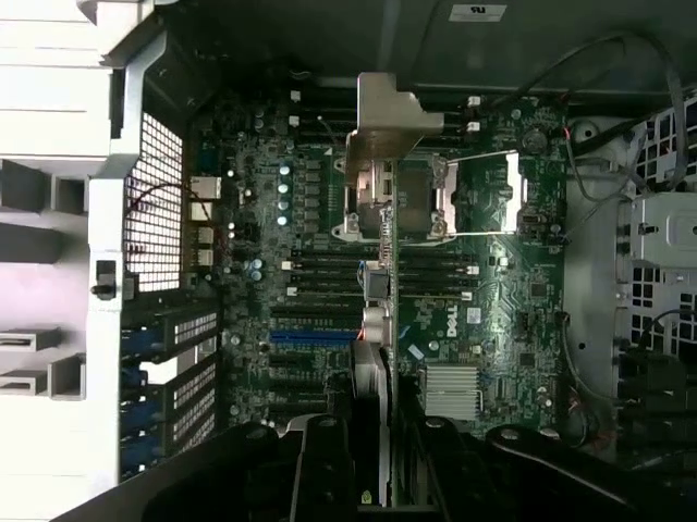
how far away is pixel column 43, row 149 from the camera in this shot 372 mm
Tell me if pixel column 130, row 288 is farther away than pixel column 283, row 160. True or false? false
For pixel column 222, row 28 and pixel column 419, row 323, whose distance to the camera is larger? pixel column 419, row 323
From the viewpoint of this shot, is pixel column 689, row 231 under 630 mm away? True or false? true
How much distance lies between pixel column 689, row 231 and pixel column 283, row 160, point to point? 291 mm
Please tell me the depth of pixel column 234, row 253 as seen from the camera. 350 mm
